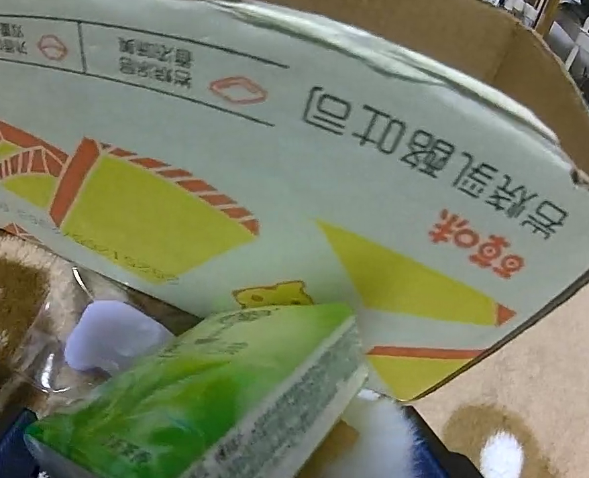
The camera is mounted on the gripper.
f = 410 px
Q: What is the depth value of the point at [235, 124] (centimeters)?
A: 7.9 cm
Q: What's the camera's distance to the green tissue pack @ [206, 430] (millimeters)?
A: 64 mm
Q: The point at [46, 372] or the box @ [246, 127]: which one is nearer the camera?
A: The box @ [246, 127]
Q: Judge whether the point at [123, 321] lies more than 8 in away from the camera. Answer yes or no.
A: No
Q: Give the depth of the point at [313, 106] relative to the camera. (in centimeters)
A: 7.1 cm
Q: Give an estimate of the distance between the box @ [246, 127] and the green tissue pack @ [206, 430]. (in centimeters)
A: 5.7 cm
